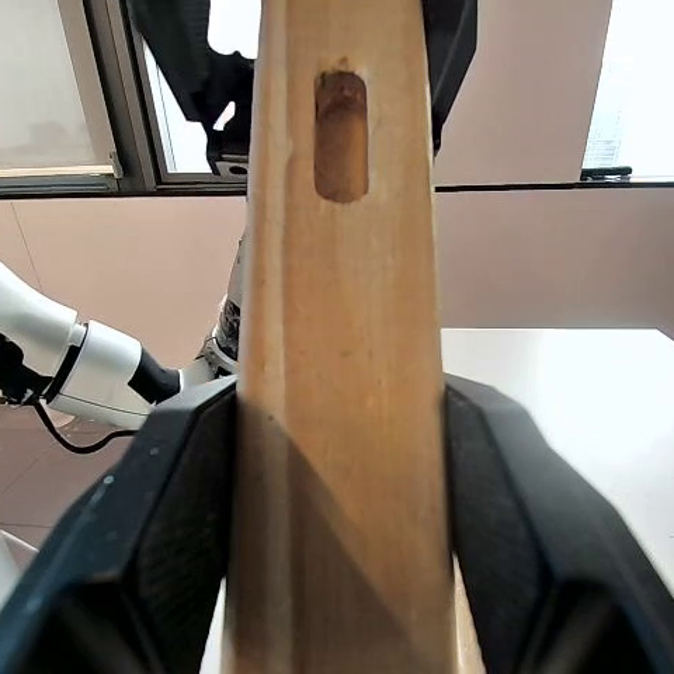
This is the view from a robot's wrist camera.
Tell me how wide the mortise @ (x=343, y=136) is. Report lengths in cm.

1.2 cm

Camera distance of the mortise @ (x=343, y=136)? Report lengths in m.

0.098 m

